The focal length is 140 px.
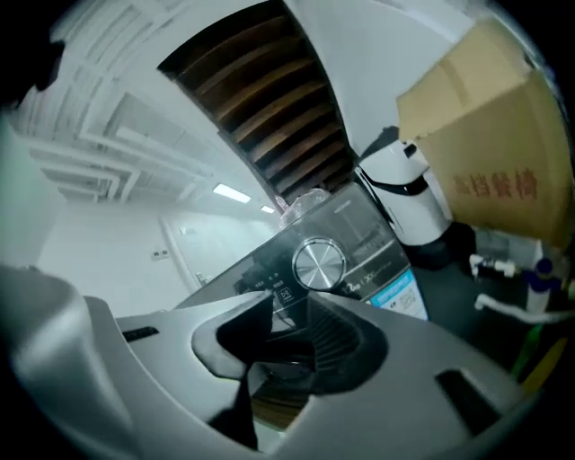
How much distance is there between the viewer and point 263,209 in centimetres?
478.4

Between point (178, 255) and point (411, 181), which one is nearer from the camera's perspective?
point (411, 181)

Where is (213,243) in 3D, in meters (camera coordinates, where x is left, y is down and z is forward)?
(1.227, 0.267, 2.046)

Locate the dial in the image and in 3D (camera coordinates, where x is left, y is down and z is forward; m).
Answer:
(318,264), at (-0.035, 0.044, 0.152)

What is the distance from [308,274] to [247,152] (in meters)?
1.559

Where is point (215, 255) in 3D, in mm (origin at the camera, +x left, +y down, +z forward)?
(1125, 444, 1914)

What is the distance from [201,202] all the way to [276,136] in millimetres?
1913

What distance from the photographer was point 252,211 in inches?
173.59

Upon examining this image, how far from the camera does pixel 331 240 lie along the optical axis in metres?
0.161

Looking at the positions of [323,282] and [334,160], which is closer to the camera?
[323,282]

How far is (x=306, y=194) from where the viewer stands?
1054 millimetres

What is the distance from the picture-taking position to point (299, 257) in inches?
6.24

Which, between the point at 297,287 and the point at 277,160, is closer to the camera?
the point at 297,287

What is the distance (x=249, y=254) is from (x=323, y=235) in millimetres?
110

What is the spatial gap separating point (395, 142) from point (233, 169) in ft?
7.499

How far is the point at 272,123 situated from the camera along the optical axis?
1.209 meters

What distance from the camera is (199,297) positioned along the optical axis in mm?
227

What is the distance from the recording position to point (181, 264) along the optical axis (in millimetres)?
1326
